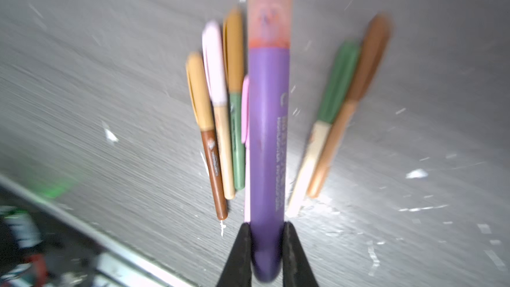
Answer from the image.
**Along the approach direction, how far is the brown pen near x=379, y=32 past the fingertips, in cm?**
8.7 centimetres

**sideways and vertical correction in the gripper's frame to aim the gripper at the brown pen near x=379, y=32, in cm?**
7.6 centimetres right / 7.7 centimetres up

